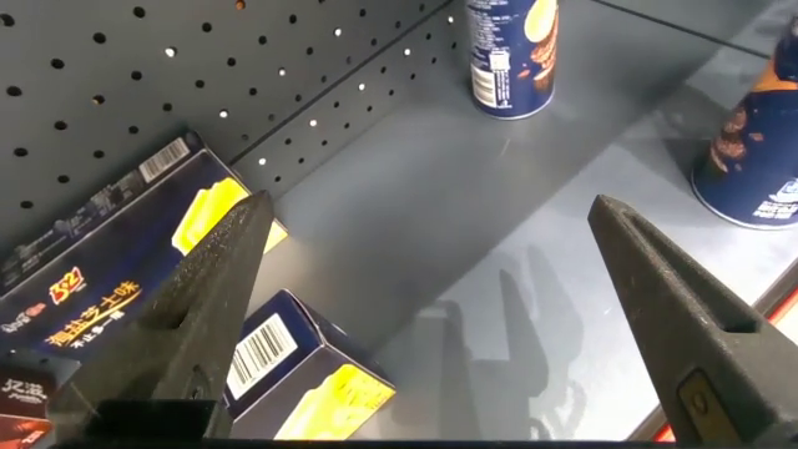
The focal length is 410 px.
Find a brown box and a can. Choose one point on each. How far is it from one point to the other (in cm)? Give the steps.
Brown box: at (26, 384), depth ≈ 28.1 cm
Can: at (514, 26), depth ≈ 26.9 cm
Offset across the image ≈ 41.4 cm
Depth offset = 28.1 - 26.9 = 1.2 cm
Straight-line distance = sqrt(offset across the image^2 + depth offset^2) = sqrt(41.4^2 + 1.2^2) = 41.4 cm
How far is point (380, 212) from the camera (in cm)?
31.2
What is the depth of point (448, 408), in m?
0.23
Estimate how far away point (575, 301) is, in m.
0.24
